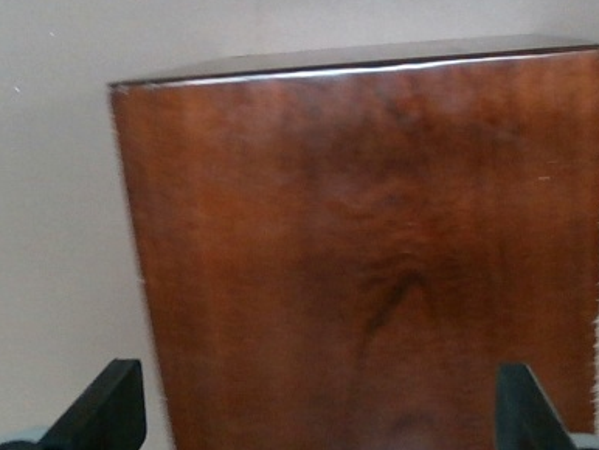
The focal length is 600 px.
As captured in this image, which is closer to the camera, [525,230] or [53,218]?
[525,230]

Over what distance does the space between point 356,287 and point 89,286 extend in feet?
1.228

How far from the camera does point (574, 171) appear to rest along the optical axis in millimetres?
295

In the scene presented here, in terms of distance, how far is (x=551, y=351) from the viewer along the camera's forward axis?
328 mm

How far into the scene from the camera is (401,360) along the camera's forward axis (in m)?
0.345

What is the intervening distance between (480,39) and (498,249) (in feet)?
0.738

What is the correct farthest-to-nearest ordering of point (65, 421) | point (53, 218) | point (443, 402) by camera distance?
point (53, 218) → point (443, 402) → point (65, 421)

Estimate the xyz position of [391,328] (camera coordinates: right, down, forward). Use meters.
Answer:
(0.052, 0.057, 0.339)

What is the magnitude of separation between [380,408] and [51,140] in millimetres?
400

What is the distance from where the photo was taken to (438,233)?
0.317 m

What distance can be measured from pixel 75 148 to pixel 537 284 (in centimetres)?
43.5

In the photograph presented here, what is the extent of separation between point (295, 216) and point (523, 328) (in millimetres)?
138

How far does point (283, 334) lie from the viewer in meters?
0.352

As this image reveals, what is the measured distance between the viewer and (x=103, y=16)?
0.523 m

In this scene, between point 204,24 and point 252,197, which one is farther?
point 204,24

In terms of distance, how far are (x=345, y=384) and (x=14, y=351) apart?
1.479 ft

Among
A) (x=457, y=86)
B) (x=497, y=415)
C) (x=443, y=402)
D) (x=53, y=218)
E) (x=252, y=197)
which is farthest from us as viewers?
(x=53, y=218)

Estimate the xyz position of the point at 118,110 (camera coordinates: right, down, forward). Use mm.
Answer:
(-97, -62, 324)

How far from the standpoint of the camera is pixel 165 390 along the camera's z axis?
379 mm

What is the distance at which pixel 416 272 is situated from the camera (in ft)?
1.070

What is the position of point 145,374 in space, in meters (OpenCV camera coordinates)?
(-0.159, 0.154, 0.642)

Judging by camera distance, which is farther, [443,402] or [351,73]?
[443,402]

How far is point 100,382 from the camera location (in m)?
0.146
